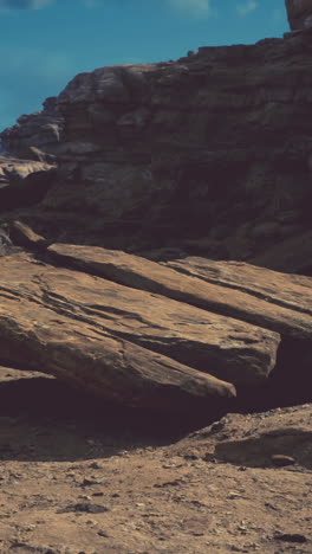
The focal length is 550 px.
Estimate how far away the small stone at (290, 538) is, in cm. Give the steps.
Edges: (274, 537), (307, 540)
Actual size ≈ 33.8 cm
Size in the image = √((307 − 274)² + (540 − 537)²) = 33 px
Distance from the camera = focal length × actual size / size in the image = 550 × 33.8 / 33 = 563.3 cm
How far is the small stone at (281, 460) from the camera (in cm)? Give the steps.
Edges: (271, 460), (295, 460)
Actual size ≈ 36.2 cm
Size in the image = 295 − 271 = 24 px
Distance from the camera = focal length × actual size / size in the image = 550 × 36.2 / 24 = 829.6 cm
